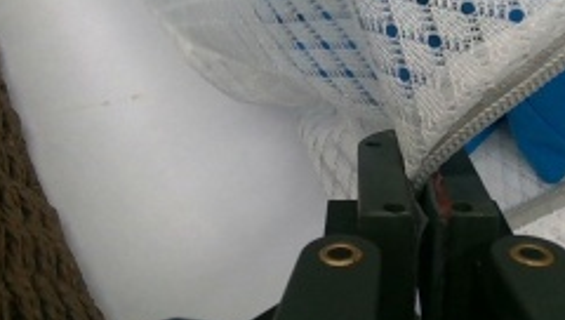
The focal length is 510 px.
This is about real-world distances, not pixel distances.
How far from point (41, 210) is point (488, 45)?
7.15 inches

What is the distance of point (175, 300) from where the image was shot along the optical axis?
19.0 cm

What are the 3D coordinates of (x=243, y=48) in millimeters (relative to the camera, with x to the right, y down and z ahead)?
(-11, -34, 155)

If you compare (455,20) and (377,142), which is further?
(377,142)

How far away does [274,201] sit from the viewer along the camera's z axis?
0.642 ft

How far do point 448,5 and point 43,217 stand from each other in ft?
0.576

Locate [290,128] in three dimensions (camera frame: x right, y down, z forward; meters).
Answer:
(0.004, -0.013, 0.206)

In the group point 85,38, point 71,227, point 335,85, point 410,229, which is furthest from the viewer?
point 85,38

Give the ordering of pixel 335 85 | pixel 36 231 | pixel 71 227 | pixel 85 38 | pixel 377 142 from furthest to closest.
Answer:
pixel 85 38, pixel 71 227, pixel 36 231, pixel 335 85, pixel 377 142

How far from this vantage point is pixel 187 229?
0.200m

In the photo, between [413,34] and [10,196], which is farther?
[10,196]

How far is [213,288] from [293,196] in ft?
0.141

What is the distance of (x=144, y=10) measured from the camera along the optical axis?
252mm

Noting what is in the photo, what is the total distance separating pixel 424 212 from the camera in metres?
0.087

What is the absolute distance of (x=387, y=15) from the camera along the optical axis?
87 mm

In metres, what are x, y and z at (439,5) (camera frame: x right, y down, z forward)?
(0.025, -0.025, 0.080)

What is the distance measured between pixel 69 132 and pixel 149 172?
46 millimetres

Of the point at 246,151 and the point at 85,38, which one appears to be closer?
the point at 246,151

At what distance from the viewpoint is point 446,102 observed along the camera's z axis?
0.081 meters

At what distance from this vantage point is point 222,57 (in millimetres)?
175

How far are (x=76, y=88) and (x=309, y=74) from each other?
15.0 centimetres

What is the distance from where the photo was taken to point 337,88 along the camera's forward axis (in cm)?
12.6

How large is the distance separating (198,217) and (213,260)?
18mm
